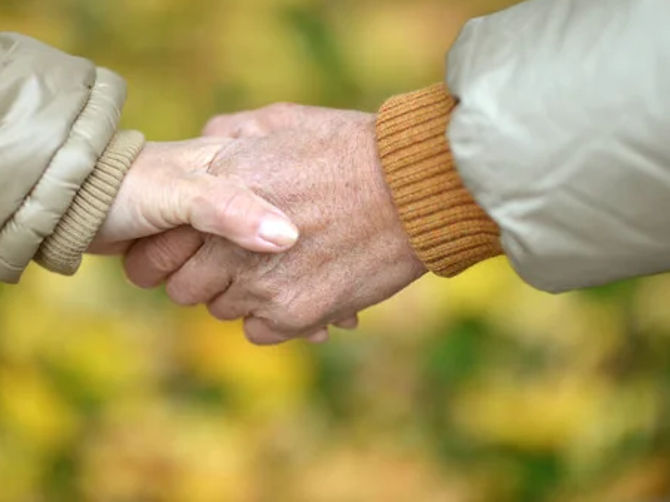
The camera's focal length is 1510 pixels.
Does the elastic jacket cuff @ x=89, y=205 sit beyond the 990 mm mark from the camera?
no
Can you tell how far the tan knitted cuff @ x=433, y=183 is from the camera?
roughly 636 mm
I need the actual distance from the elastic jacket cuff @ x=89, y=205 to the tan knitted cuff @ x=433, y=183, not the on-screen one.
roughly 149 mm
Which one's nearer, the surface at x=657, y=164 or the surface at x=363, y=144?
the surface at x=657, y=164
How much distance lies between the surface at x=583, y=131 and the surface at x=600, y=49, point to point?
roughly 32 mm
How far into the scene is the surface at x=583, y=131, counting from the camera?
roughly 576 mm
Taking 300 mm as the threshold, is the surface at x=600, y=49 beyond it from the camera?
yes
Give the 3D distance separating the surface at x=657, y=164 and the surface at x=363, y=144.
roughly 143 mm
